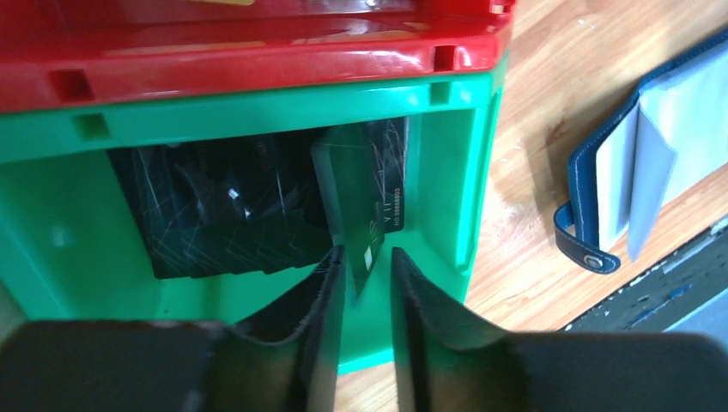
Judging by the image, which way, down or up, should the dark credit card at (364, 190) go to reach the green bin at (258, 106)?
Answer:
up
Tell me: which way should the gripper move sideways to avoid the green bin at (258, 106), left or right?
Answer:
right
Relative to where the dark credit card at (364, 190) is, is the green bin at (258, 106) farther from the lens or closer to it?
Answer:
closer
